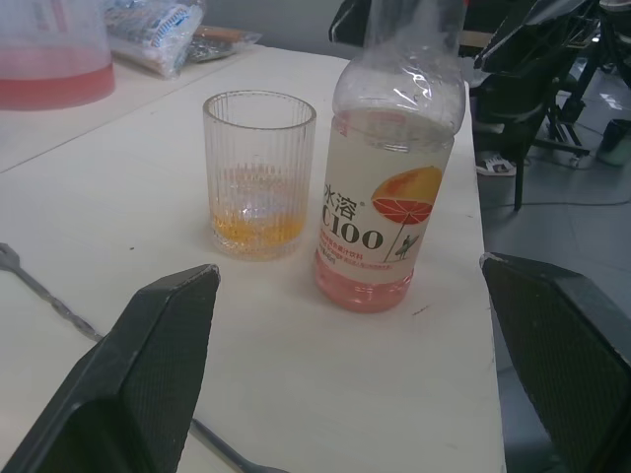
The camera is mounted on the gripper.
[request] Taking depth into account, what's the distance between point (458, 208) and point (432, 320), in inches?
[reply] 5.7
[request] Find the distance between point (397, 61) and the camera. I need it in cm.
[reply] 16.0
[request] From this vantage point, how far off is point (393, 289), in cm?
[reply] 21.4
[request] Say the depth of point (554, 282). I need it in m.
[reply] 0.073
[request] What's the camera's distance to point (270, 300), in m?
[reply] 0.237
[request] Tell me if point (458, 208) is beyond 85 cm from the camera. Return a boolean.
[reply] false
